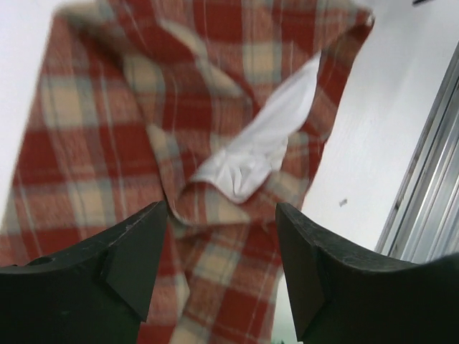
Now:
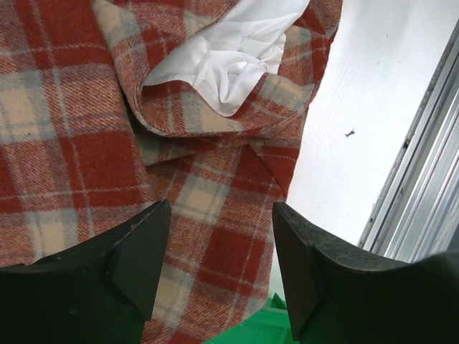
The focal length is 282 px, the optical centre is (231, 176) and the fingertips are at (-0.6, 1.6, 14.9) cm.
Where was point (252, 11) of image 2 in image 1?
[261, 127]
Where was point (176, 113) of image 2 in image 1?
[201, 206]
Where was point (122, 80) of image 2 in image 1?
[165, 187]
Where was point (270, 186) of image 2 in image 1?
[272, 256]
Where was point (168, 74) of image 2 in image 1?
[196, 177]
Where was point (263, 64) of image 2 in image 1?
[269, 163]
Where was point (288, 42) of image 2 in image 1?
[290, 145]
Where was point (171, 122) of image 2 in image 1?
[196, 213]
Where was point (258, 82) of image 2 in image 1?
[264, 178]
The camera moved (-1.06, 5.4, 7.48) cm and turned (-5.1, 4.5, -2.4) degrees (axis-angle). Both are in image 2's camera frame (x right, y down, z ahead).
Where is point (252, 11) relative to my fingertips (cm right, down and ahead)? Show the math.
Match in image 1: (261, 127)
Lens distortion: small
Without the rotation = (261, 127) rotated by (5.1, -4.5, 2.4) degrees = (242, 102)
Disparity in y = 102 - 11 = 91 px
Pixels from centre = 102 - 176 = -74 px
Depth = (focal length × move down - pixels from centre × move ahead) / disparity = (282 × 5.4 - (-74) × 7.48) / 91 = (1522.8 - (-553.52)) / 91 = 2076.32 / 91 = 22.8 cm
Right of the camera = (x - centre x) × depth / focal length = (252 - 231) × 22.8 / 282 = 1.7 cm
Down from the camera = (y - centre y) × depth / focal length = (11 - 176) × 22.8 / 282 = -13.3 cm
From the fingertips = (right, down, depth) - fingertips = (1.7, -13.3, 22.8) - (-0.6, 1.6, 14.9) = (2.3, -14.9, 7.9) cm
Between the fingers? no
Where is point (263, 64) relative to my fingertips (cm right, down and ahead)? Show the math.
Match in image 1: (269, 163)
Lens distortion: small
Without the rotation = (269, 163) rotated by (5.1, -4.5, 2.4) degrees = (248, 139)
Disparity in y = 139 - 64 = 75 px
Pixels from centre = 139 - 176 = -37 px
Depth = (focal length × move down - pixels from centre × move ahead) / disparity = (282 × 5.4 - (-37) × 7.48) / 75 = (1522.8 - (-276.76)) / 75 = 1799.56 / 75 = 24.0 cm
Right of the camera = (x - centre x) × depth / focal length = (263 - 231) × 24.0 / 282 = 2.7 cm
Down from the camera = (y - centre y) × depth / focal length = (64 - 176) × 24.0 / 282 = -9.5 cm
From the fingertips = (right, down, depth) - fingertips = (2.7, -9.5, 24.0) - (-0.6, 1.6, 14.9) = (3.3, -11.1, 9.1) cm
Between the fingers? no
